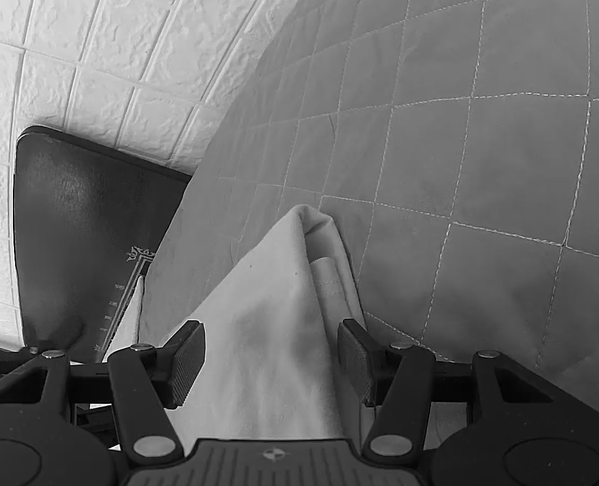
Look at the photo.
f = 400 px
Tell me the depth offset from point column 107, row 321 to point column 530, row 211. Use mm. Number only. -686
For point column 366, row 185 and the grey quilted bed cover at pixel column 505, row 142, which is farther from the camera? point column 366, row 185
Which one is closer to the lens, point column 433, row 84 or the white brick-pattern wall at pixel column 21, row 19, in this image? point column 433, row 84
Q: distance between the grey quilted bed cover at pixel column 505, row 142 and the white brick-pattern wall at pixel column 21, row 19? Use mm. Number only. 435
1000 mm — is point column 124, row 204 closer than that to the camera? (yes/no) Yes
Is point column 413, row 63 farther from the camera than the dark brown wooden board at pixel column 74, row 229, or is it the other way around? dark brown wooden board at pixel column 74, row 229
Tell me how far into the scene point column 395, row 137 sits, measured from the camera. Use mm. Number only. 147
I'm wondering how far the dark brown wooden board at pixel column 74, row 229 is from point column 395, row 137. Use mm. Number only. 540
